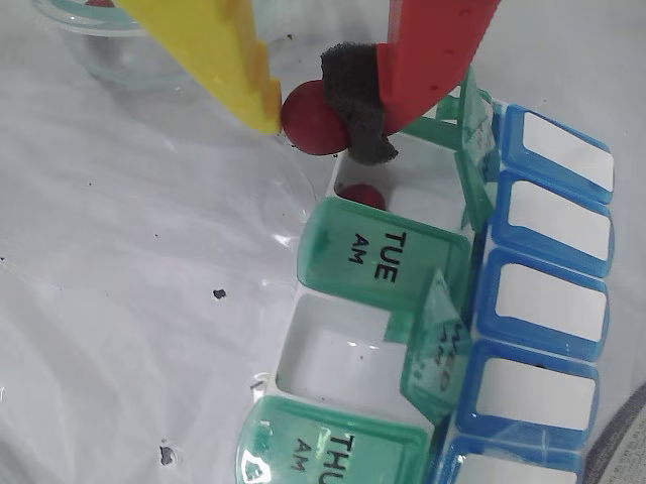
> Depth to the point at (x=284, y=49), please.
Approximately 17.1 cm.
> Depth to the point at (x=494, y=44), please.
Approximately 13.7 cm.
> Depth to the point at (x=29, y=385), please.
Approximately 12.3 cm.
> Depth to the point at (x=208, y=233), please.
Approximately 13.9 cm.
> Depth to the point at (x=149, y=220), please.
Approximately 14.0 cm.
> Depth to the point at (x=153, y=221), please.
Approximately 14.0 cm.
